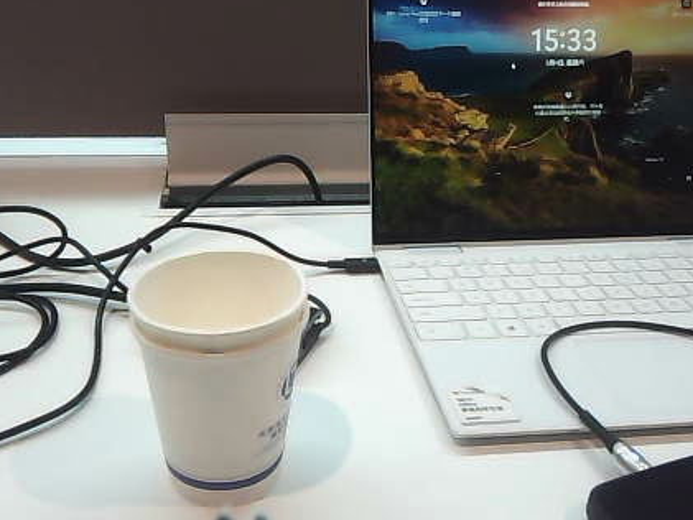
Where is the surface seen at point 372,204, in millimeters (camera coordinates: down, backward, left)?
(-41, -547, -19)

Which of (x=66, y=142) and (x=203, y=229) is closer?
(x=203, y=229)

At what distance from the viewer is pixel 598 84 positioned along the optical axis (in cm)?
56.6

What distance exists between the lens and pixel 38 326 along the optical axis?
0.447m

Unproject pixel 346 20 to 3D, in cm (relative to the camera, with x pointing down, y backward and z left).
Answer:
(-22.1, -68.5, 0.0)

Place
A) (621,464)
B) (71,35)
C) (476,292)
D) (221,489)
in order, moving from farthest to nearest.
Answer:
(71,35), (476,292), (621,464), (221,489)

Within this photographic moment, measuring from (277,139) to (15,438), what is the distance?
40.4cm

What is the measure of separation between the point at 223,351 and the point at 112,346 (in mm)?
177

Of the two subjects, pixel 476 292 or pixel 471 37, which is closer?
pixel 476 292

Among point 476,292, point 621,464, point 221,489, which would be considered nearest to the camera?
point 221,489

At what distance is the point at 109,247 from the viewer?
0.548m

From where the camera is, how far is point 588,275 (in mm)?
521

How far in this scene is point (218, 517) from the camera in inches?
12.62

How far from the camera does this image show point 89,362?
16.44 inches

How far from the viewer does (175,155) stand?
2.260 feet

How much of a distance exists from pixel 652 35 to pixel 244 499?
457 millimetres

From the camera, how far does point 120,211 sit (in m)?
0.610

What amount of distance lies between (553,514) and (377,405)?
102 millimetres

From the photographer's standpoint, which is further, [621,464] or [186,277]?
[621,464]

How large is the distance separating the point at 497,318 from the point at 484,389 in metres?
0.076

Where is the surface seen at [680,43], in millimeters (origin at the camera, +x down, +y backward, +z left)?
(-163, -574, -251)

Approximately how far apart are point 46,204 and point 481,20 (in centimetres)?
37.8

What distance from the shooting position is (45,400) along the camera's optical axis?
1.262ft
